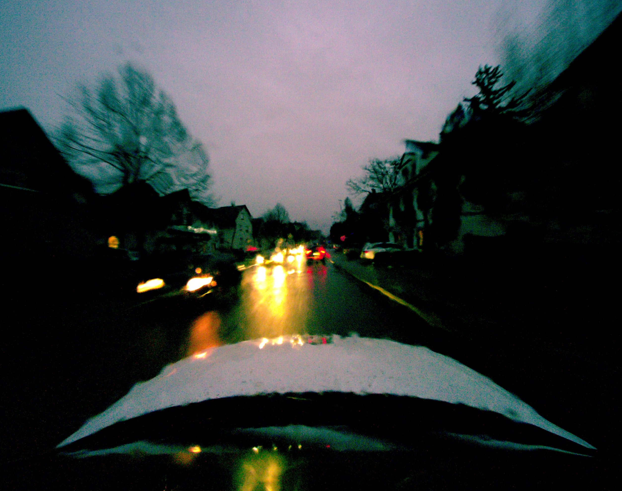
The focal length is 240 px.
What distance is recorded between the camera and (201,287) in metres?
6.87

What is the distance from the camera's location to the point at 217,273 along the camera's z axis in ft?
24.3

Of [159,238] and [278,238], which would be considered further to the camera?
[278,238]

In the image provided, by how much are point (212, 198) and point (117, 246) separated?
2064 cm

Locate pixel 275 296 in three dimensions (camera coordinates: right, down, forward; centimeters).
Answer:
(-113, 156, 755)

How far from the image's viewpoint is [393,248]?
59.4 feet

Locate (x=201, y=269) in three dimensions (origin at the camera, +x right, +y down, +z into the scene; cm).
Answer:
(-315, 68, 695)

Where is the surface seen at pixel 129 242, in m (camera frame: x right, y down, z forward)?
(-19.47, -0.28, 25.87)

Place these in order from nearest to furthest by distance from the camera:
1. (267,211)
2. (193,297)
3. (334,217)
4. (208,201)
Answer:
(193,297)
(208,201)
(334,217)
(267,211)

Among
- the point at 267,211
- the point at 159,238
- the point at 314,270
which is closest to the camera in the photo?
the point at 314,270

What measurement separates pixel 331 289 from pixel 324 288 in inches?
14.4

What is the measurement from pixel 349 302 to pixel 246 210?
50.4m

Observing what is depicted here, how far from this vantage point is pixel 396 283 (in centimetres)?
852

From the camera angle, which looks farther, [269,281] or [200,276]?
[269,281]

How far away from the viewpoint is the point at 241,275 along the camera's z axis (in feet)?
32.2

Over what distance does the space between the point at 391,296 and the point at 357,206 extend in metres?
29.7

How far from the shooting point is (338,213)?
36.8 meters

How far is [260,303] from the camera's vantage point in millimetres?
6813

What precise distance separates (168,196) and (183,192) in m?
1.16

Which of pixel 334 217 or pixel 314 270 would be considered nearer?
pixel 314 270

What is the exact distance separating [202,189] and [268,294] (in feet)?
26.0

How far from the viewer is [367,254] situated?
18.4 meters

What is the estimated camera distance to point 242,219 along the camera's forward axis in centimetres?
5256
